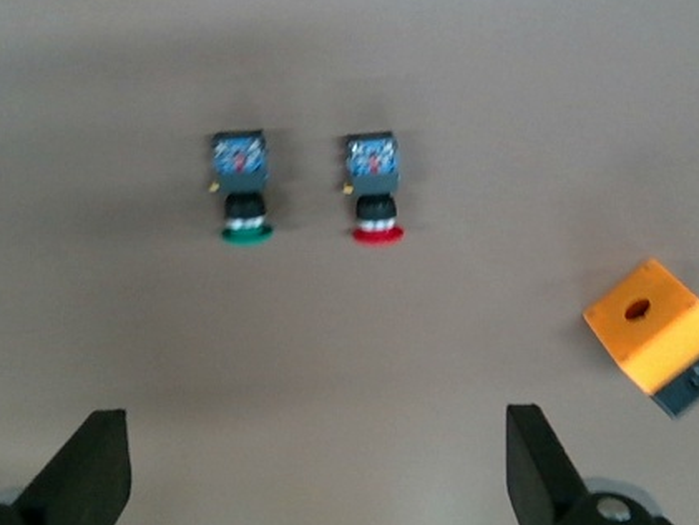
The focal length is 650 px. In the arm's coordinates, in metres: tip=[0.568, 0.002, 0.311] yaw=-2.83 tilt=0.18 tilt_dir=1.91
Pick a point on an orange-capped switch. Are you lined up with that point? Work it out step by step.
Orange-capped switch: at (658, 329)
Spot straight below the gripper: (338, 138)
Offset right in the image ≈ 0.222 m
Offset up in the image ≈ -0.126 m
Image right, in the arm's axes = (cos(yaw), sin(yaw)) = (cos(-2.83), sin(-2.83)) = (-0.952, -0.307)
Image up, in the arm's axes = (-sin(yaw), cos(yaw)) = (0.307, -0.952)
Move = offset right × image right + offset up × image up = 0.222 × (-0.952, -0.307) + (-0.126) × (0.307, -0.952) = (-0.250, 0.052) m
Target = tip + move = (0.568, 0.002) + (-0.250, 0.052) = (0.318, 0.054) m
Distance to move = √((-0.250)² + 0.052²) = 0.255 m
Lined up (within 0.02 m)? 0.255 ≥ 0.02, so no
